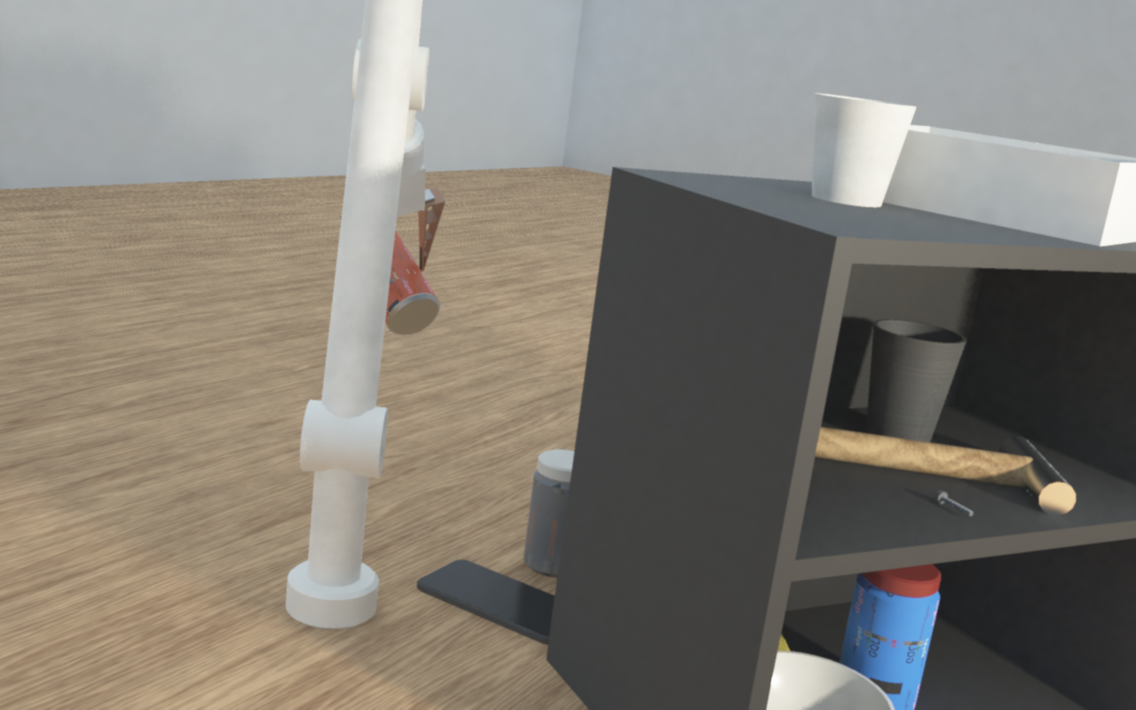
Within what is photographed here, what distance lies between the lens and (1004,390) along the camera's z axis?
110.5cm

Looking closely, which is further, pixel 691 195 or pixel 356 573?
pixel 356 573

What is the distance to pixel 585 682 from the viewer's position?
95.8 cm

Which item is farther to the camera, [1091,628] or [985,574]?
[985,574]

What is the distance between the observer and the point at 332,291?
2.251m

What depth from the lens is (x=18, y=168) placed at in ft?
9.416

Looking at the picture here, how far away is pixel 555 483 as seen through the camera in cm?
115.1

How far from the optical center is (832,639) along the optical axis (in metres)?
1.093

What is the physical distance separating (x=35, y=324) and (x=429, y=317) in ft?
2.593

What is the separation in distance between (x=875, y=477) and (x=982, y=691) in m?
0.265

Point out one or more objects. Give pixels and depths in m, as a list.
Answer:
- cup (856, 147): 0.848 m
- phone (493, 597): 1.102 m

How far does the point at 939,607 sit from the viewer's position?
118.0 centimetres

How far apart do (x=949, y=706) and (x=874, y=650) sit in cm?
11.1

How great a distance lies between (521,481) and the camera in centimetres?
142.0

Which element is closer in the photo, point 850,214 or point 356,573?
point 850,214

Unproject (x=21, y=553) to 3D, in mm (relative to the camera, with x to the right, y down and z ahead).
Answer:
(-508, 184, 1087)

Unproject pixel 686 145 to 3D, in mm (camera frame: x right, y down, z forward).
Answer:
(474, -836, 4679)

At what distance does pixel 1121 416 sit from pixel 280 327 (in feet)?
4.439
